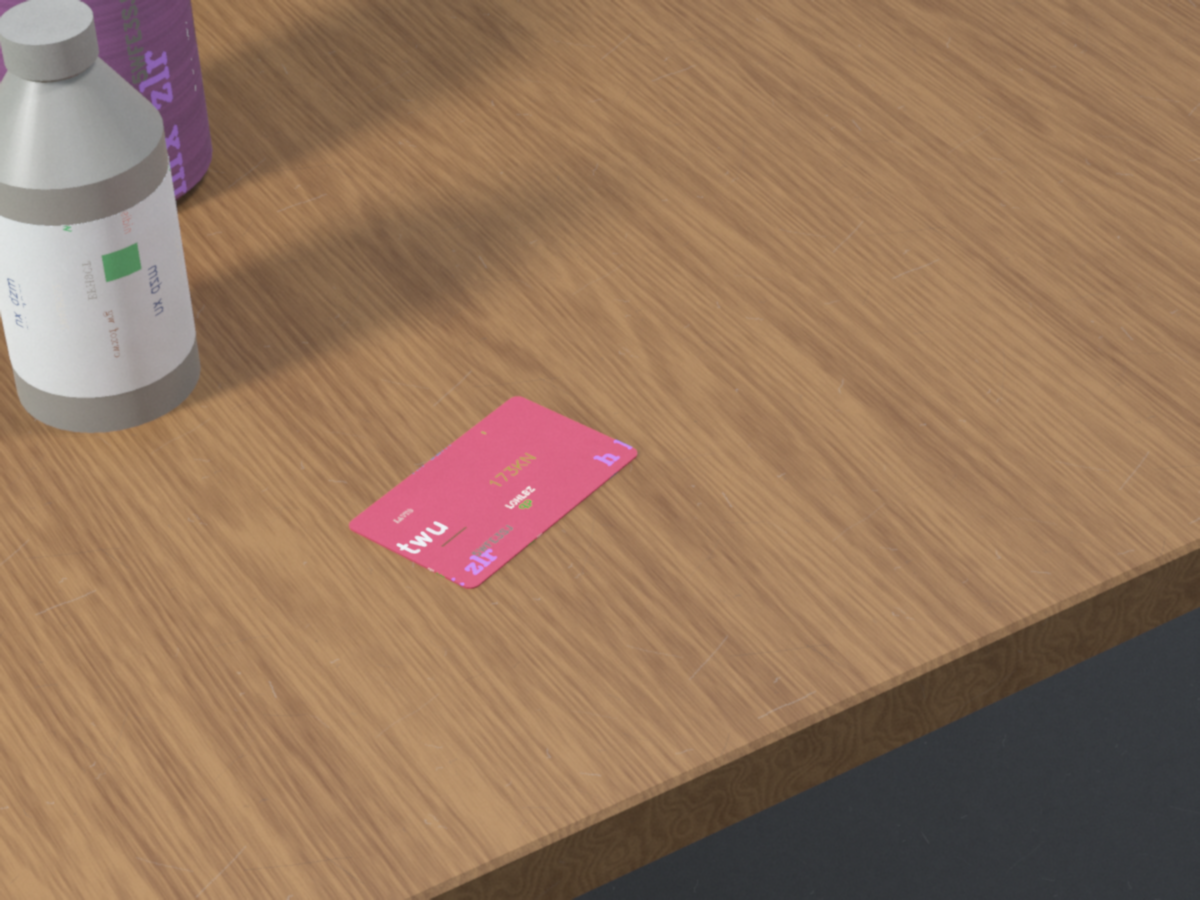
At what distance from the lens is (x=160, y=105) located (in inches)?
42.53

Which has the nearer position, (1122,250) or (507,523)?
(507,523)

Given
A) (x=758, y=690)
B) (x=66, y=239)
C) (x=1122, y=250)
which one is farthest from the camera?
(x=1122, y=250)

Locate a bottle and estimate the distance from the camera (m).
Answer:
(87, 233), 0.956 m

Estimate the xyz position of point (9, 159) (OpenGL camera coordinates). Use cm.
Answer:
(-18.8, 9.2, -94.7)

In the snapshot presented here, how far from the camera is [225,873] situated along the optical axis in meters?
0.841

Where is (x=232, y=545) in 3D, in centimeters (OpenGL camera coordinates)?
(-11.8, -3.1, -95.5)

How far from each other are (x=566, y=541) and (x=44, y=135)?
210mm

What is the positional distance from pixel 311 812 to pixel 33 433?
21.3cm

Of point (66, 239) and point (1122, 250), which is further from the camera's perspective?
point (1122, 250)

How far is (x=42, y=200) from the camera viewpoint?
94.7 centimetres

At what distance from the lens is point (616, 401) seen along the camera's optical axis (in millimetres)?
1007

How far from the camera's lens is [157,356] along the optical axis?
99.7cm

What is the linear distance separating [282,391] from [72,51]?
0.477ft

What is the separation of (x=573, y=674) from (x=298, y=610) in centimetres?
9.2

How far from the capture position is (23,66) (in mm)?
937

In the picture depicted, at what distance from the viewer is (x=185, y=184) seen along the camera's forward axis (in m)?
1.107

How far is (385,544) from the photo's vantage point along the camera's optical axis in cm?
95.1
